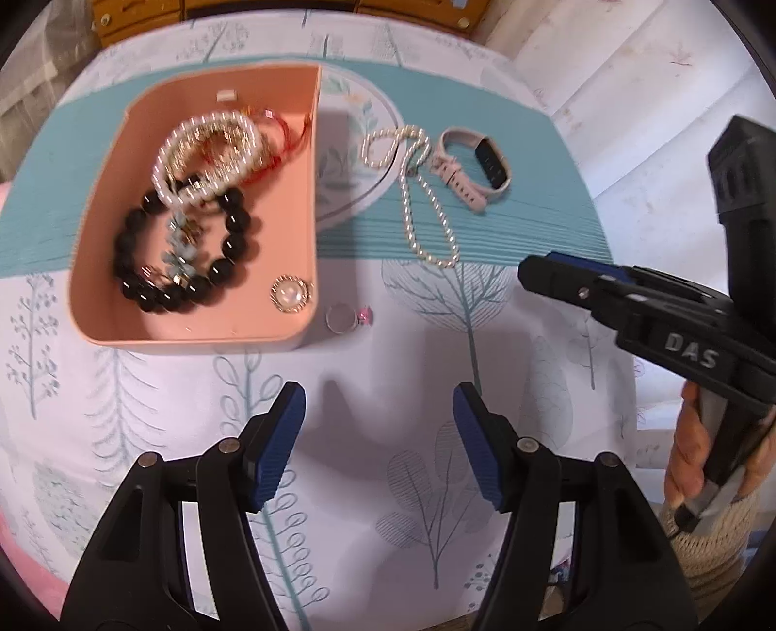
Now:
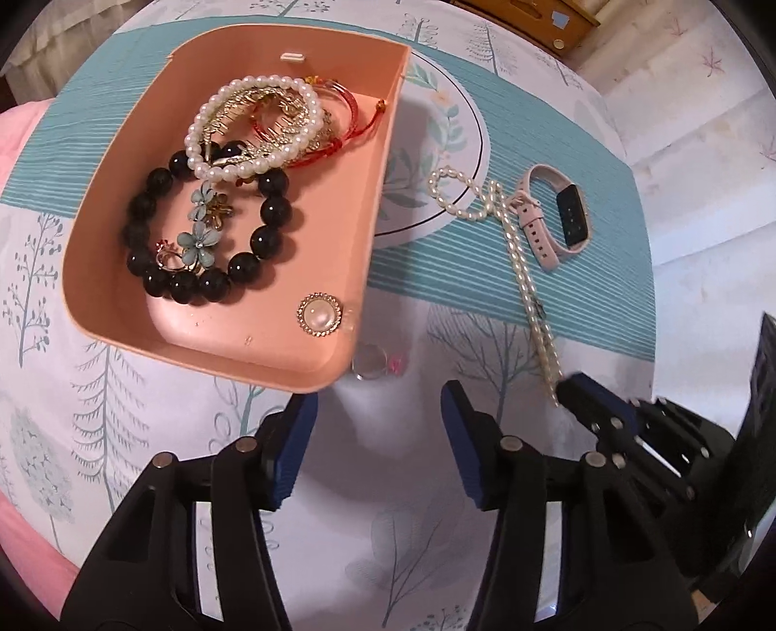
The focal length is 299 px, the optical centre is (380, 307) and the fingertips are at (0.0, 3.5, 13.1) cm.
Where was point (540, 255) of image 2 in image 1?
[467, 200]
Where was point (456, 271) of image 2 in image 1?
[397, 230]
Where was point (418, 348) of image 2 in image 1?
[380, 299]
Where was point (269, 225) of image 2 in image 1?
[234, 234]
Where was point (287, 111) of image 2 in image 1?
[231, 141]
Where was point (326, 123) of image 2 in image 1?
[265, 144]
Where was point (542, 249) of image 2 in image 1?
[468, 195]
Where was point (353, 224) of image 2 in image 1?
[303, 219]
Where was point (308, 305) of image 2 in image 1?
[278, 287]
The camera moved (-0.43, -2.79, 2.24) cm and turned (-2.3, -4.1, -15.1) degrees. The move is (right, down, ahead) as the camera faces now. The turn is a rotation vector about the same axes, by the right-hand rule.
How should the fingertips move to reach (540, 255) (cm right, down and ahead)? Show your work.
In image 1: (467, 200)
Lens distortion: noticeable, but triangulation still works here
Without the rotation = (467, 200) rotated by (2.3, 4.1, 15.1) degrees = (520, 214)
Shift in y = 214 - 255 = -41 px
Pixels from centre = 214 - 307 = -93 px
Depth = (focal length * move down - pixels from centre * move ahead) / shift = (299 * (-2.79) - (-93) * 2.24) / (-41) = (-834.21 - (-208.32)) / (-41) = -625.89 / (-41) = 15.3 cm
Right of the camera ≈ 9.2 cm
Down from the camera ≈ -3.0 cm
From the fingertips = (right, down, depth) - fingertips = (9.2, -3.0, 15.3) - (0.0, 3.5, 13.1) = (9.2, -6.5, 2.2) cm
If I closed now, would that point be between the fingertips? no
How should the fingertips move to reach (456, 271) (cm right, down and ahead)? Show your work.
In image 1: (397, 230)
Lens distortion: small
Without the rotation = (397, 230) rotated by (2.3, 4.1, 15.1) degrees = (440, 227)
Shift in y = 227 - 271 = -44 px
Pixels from centre = 227 - 307 = -80 px
Depth = (focal length * move down - pixels from centre * move ahead) / shift = (299 * (-2.79) - (-80) * 2.24) / (-44) = (-834.21 - (-179.2)) / (-44) = -655.01 / (-44) = 14.9 cm
Right of the camera ≈ 3.9 cm
Down from the camera ≈ -1.9 cm
From the fingertips = (right, down, depth) - fingertips = (3.9, -1.9, 14.9) - (0.0, 3.5, 13.1) = (3.9, -5.4, 1.8) cm
If I closed now, would that point be between the fingertips? no
